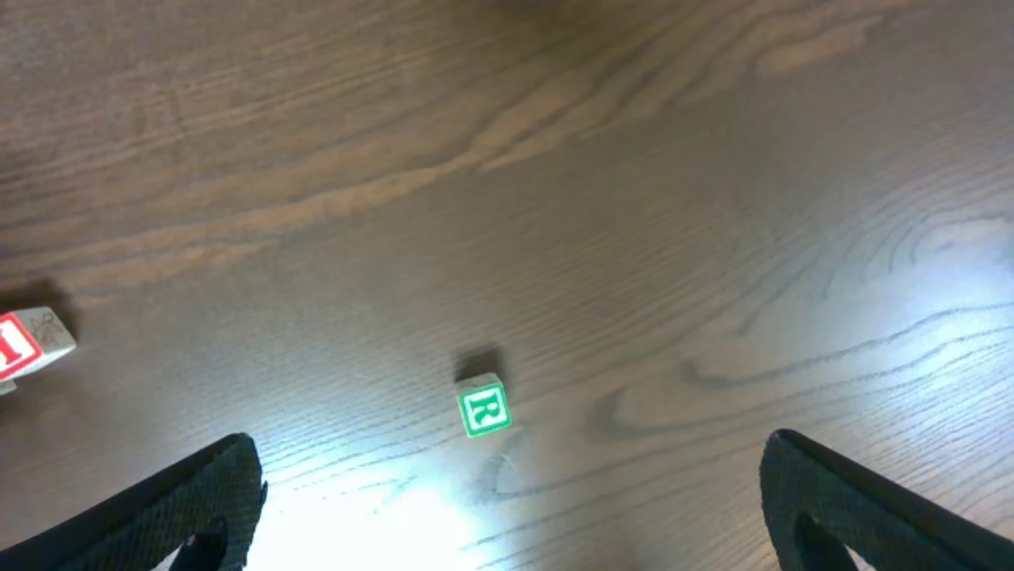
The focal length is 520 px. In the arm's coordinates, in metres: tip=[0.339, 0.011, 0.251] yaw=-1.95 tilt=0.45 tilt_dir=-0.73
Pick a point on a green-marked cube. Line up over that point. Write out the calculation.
Green-marked cube: at (484, 398)
Going straight down, the gripper lands at: (439, 331)
Offset right in the image ≈ 0.027 m
Offset up in the image ≈ -0.041 m
Image right, in the arm's axes = (cos(yaw), sin(yaw)) = (cos(-1.95), sin(-1.95)) = (-0.370, -0.929)
Image up, in the arm's axes = (-sin(yaw), cos(yaw)) = (0.929, -0.370)
Move = offset right × image right + offset up × image up = 0.027 × (-0.370, -0.929) + (-0.041) × (0.929, -0.370) = (-0.048, -0.010) m
Goal = tip + move = (0.339, 0.011) + (-0.048, -0.010) = (0.291, 0.001) m
Distance to move = √((-0.048)² + (-0.010)²) = 0.049 m
Lined up before the move (within 0.02 m)? 0.049 ≥ 0.02, so no
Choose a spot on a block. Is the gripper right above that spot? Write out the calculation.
Block: at (37, 341)
Going straight down, the gripper lands at: (439, 331)
Offset right in the image ≈ -0.226 m
Offset up in the image ≈ -0.002 m
Image right, in the arm's axes = (cos(yaw), sin(yaw)) = (cos(-1.95), sin(-1.95)) = (-0.370, -0.929)
Image up, in the arm's axes = (-sin(yaw), cos(yaw)) = (0.929, -0.370)
Move = offset right × image right + offset up × image up = -0.226 × (-0.370, -0.929) + (-0.002) × (0.929, -0.370) = (0.082, 0.211) m
Goal = tip + move = (0.339, 0.011) + (0.082, 0.211) = (0.421, 0.222) m
Distance to move = √(0.082² + 0.211²) = 0.226 m
Lined up (within 0.02 m)? 0.226 ≥ 0.02, so no
